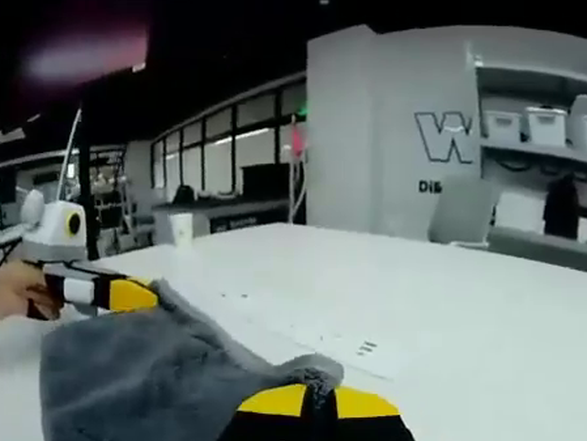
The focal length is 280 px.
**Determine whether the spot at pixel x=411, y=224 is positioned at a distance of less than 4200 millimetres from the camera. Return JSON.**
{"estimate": true}

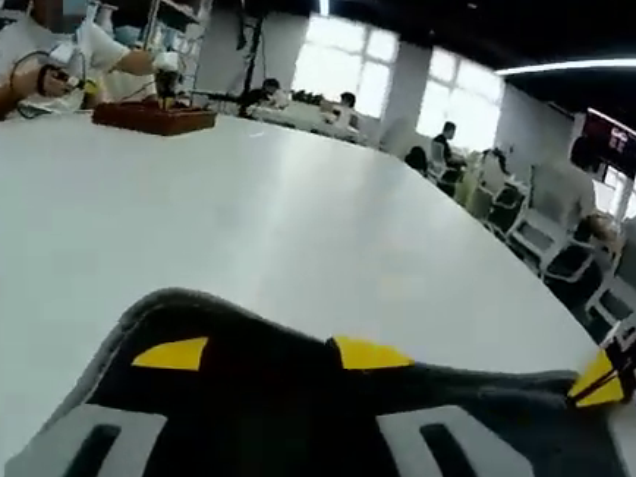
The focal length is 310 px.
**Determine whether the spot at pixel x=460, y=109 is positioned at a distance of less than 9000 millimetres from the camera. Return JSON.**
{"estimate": true}

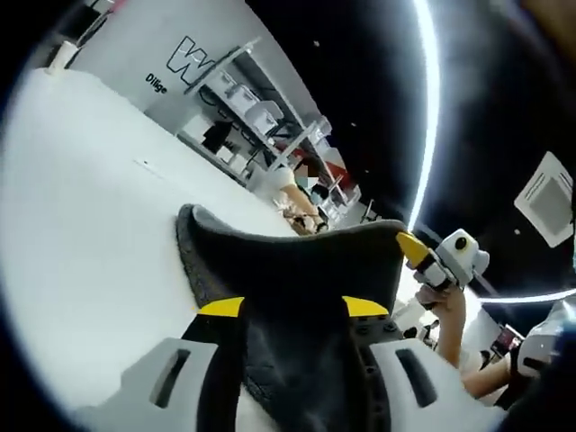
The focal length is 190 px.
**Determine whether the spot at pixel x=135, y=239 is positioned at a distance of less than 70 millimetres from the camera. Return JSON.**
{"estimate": false}

